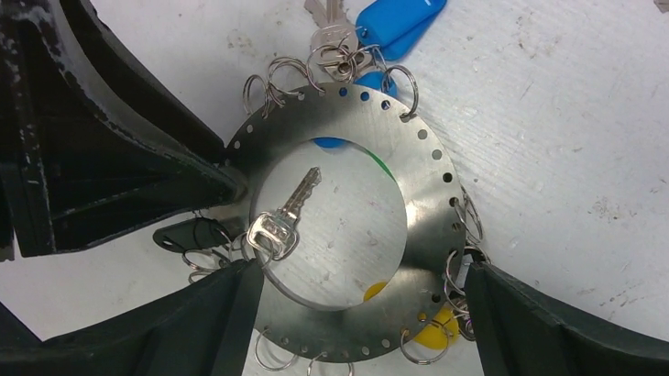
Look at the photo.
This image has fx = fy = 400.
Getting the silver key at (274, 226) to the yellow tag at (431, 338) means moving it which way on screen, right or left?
Right
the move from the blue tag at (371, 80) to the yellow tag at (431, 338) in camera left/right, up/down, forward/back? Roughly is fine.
3 cm right, 13 cm down, 0 cm back
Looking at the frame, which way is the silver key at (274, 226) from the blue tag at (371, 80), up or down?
Down
